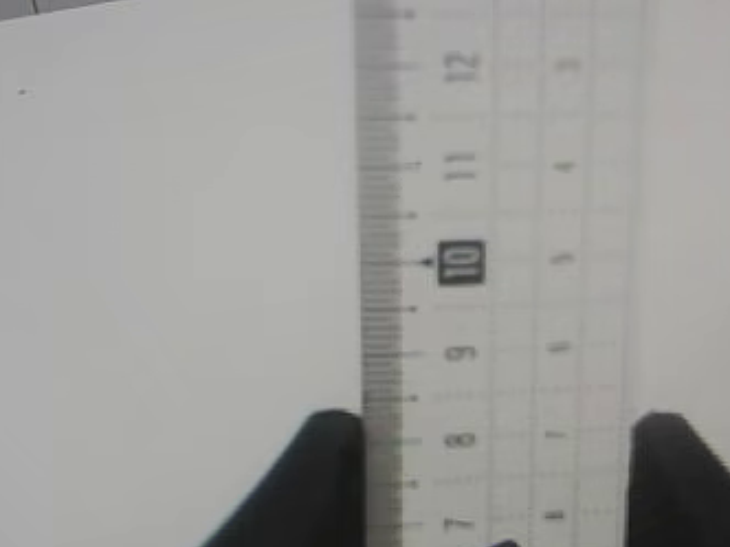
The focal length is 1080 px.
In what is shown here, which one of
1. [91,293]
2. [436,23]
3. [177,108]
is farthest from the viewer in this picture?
[177,108]

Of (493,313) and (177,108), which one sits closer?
(493,313)

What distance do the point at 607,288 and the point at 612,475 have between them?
0.021 m

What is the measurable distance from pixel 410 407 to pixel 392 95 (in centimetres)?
3.2

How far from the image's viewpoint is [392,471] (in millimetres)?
113

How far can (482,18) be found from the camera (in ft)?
0.335

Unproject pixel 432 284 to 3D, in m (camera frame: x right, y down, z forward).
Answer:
(0.007, 0.001, 0.108)

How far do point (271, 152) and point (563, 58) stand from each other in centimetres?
46.6

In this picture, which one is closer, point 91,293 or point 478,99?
point 478,99

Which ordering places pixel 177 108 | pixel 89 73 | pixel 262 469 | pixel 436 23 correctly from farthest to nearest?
pixel 89 73
pixel 177 108
pixel 262 469
pixel 436 23

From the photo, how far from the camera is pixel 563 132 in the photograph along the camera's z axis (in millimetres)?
104

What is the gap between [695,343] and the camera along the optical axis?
15.57 inches

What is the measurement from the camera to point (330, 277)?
45.9 cm

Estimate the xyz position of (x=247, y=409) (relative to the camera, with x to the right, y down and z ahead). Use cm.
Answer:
(-4.1, 4.8, 39.2)

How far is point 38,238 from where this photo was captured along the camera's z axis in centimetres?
51.0

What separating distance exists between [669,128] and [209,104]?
0.258m

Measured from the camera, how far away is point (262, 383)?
403 mm

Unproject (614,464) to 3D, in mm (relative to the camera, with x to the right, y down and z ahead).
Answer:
(26, 20, 114)

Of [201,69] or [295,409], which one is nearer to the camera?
[295,409]

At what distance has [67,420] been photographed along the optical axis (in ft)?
1.307

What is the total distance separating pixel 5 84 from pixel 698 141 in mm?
408

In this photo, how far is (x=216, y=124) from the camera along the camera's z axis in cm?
59.9
